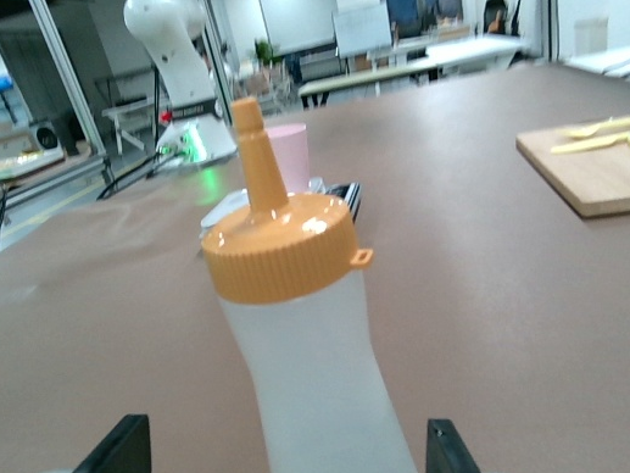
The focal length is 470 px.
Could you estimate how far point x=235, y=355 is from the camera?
Somewhere near 37.6 centimetres.

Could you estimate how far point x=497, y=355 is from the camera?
Somewhere near 30.9 centimetres.

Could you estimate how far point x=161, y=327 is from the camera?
Somewhere near 44.8 centimetres.

